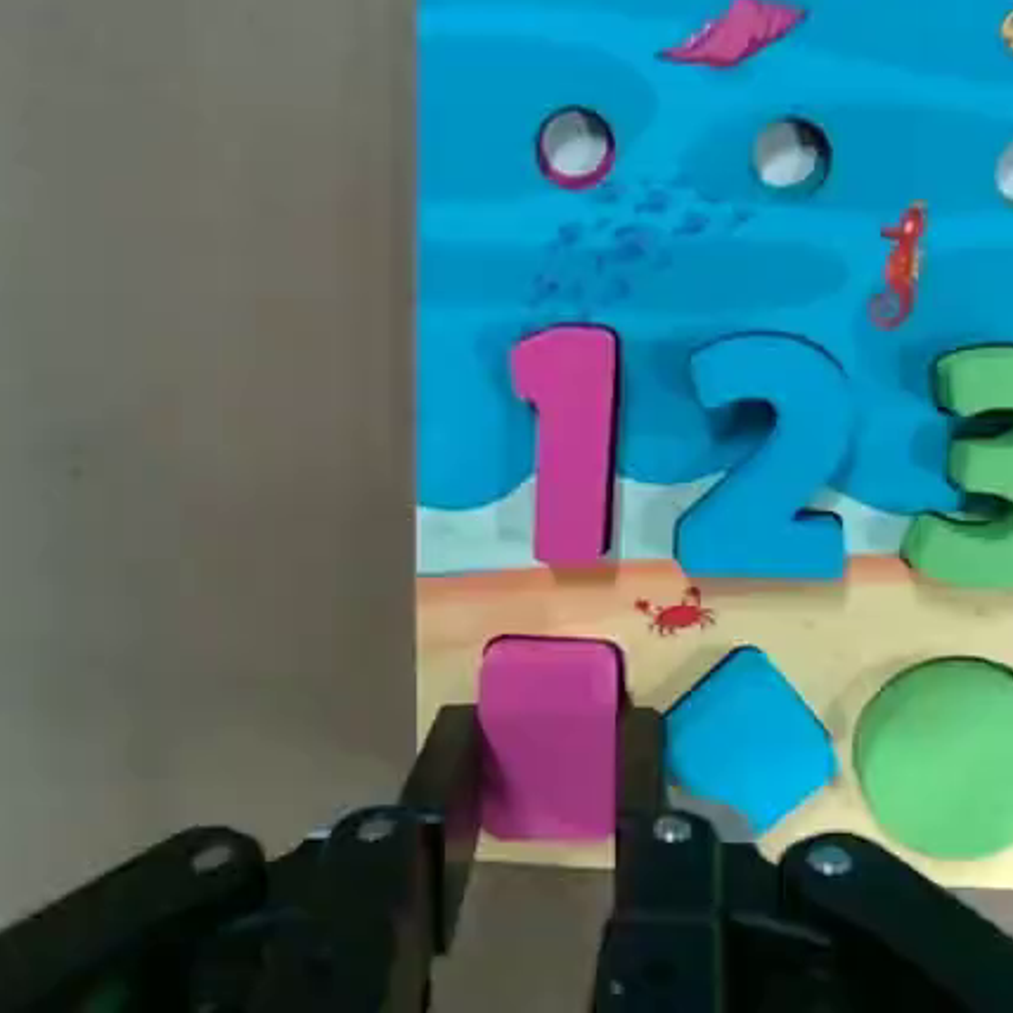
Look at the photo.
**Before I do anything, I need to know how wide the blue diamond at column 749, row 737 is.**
2.5 centimeters

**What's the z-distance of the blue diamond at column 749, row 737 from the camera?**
15.2 centimeters

